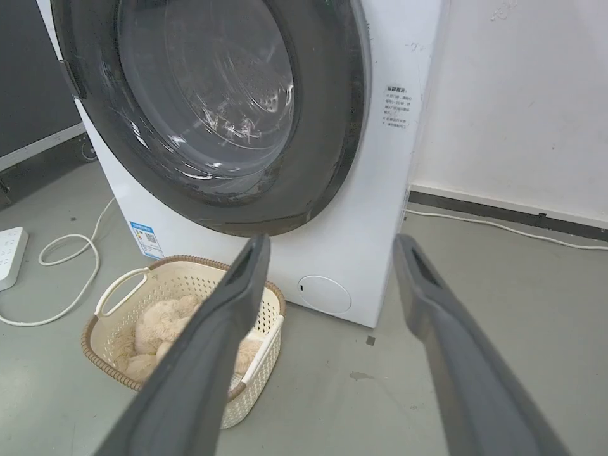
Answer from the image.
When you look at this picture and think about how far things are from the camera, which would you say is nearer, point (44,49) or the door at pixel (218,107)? The door at pixel (218,107)
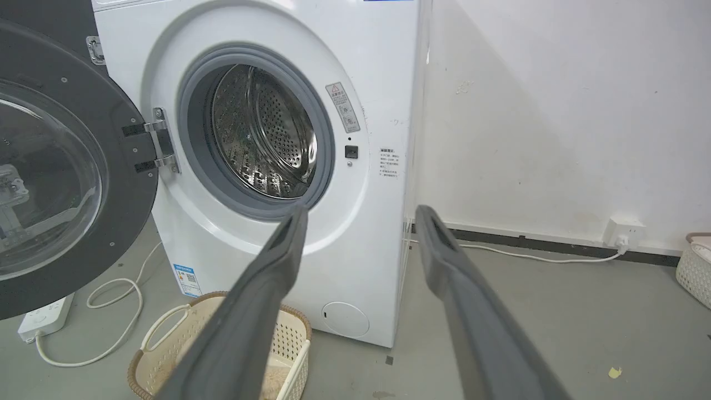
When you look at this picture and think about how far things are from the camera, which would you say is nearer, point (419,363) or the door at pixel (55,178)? The door at pixel (55,178)
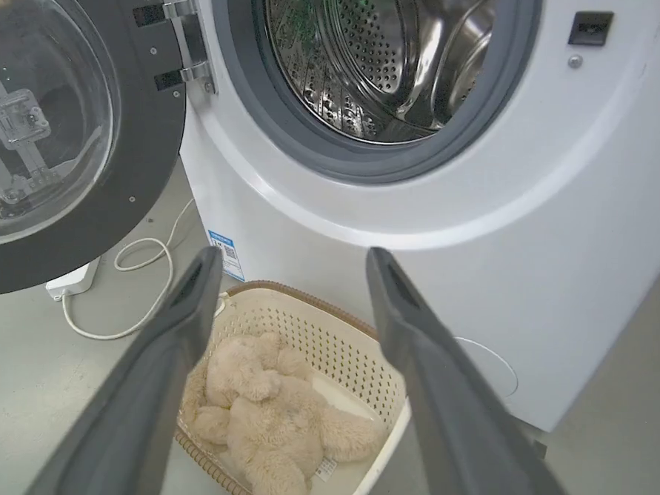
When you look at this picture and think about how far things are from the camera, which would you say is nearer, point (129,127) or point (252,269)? Point (129,127)
